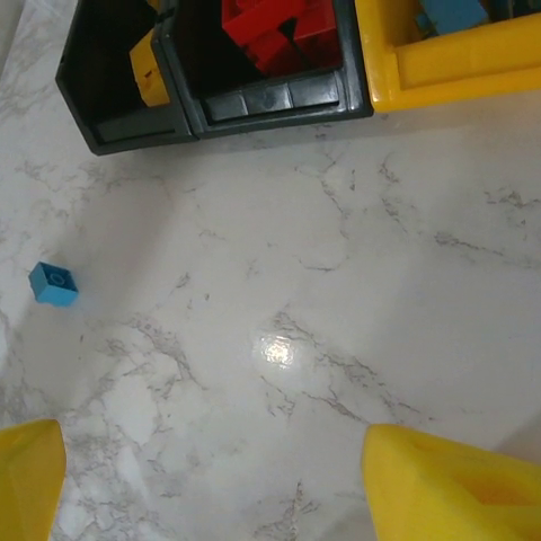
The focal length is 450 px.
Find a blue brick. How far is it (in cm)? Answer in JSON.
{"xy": [54, 287], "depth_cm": 37.5}
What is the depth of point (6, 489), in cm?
7.0
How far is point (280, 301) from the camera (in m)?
0.265
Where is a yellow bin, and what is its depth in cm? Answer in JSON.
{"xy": [522, 53], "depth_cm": 17.8}
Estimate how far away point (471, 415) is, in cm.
19.2
